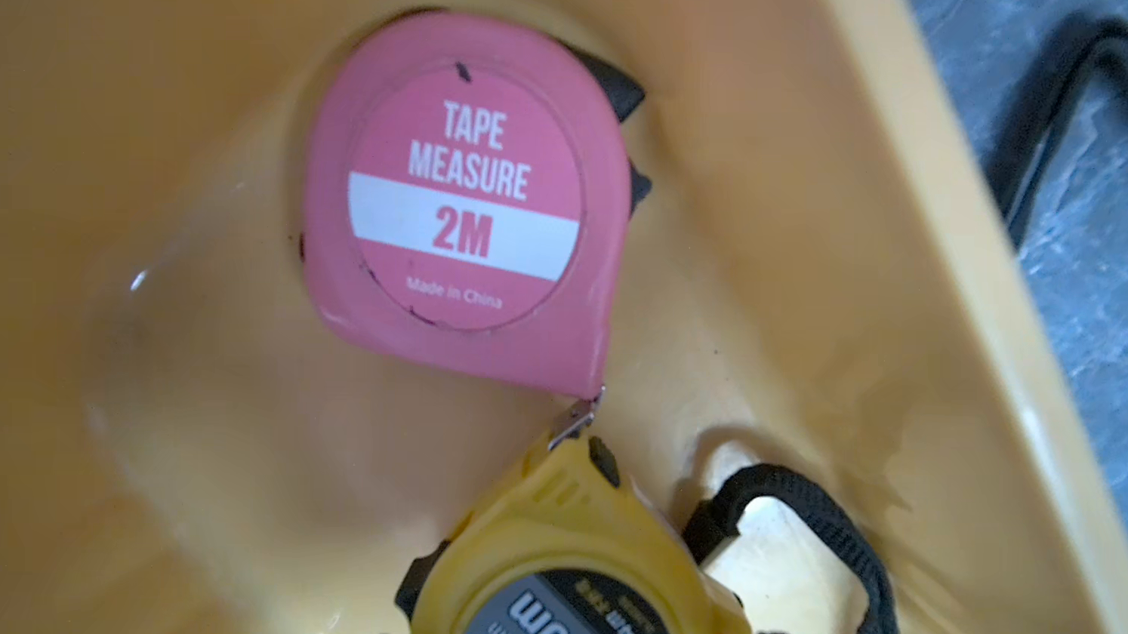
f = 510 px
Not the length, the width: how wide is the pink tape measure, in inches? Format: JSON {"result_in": 2.2}
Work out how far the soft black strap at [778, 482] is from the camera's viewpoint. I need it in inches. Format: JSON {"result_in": 4.5}
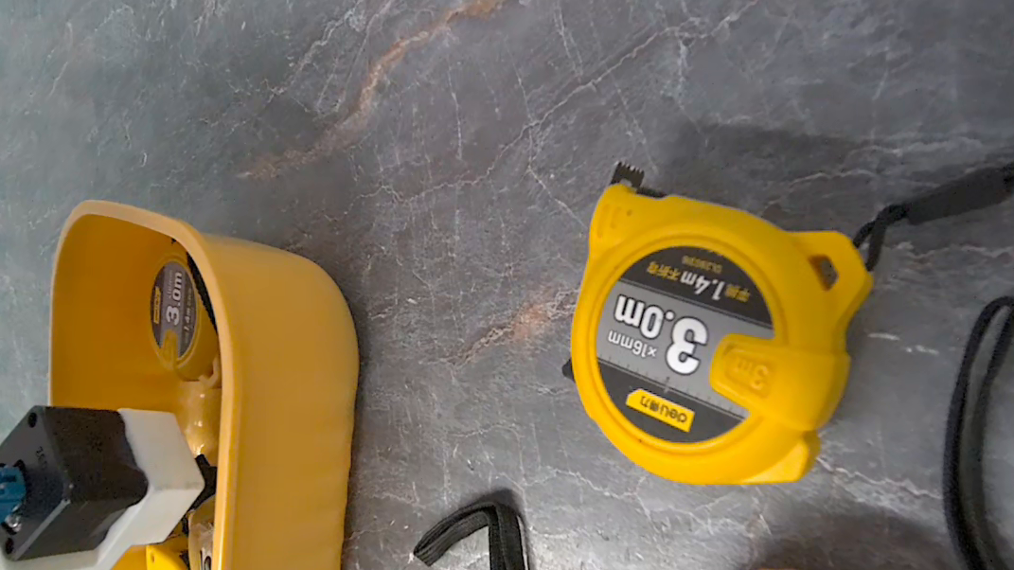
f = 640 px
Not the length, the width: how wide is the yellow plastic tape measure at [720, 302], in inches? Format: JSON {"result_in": 2.4}
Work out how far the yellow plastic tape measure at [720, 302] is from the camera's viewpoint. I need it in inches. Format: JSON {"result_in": 5.4}
